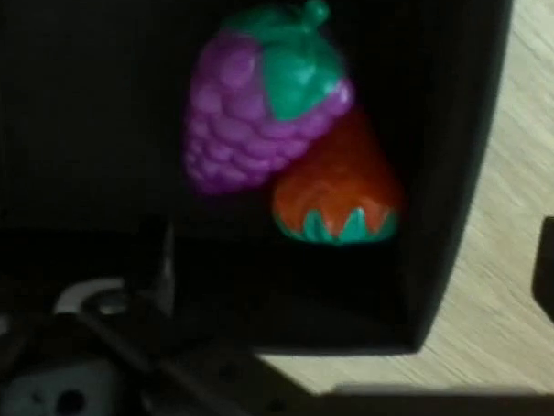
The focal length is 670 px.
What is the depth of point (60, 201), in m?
0.271
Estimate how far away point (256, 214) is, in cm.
27.0
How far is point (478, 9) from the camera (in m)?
0.177
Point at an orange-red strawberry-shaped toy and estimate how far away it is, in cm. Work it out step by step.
Position in the image: (337, 191)
Edges: (276, 221), (388, 164)
Size in pixels = √((388 − 276)² + (221 − 164)²) = 126 px
True size ≈ 4.4 cm
Distance = focal length × true size / size in pixels = 670 × 4.4 / 126 = 23.4 cm
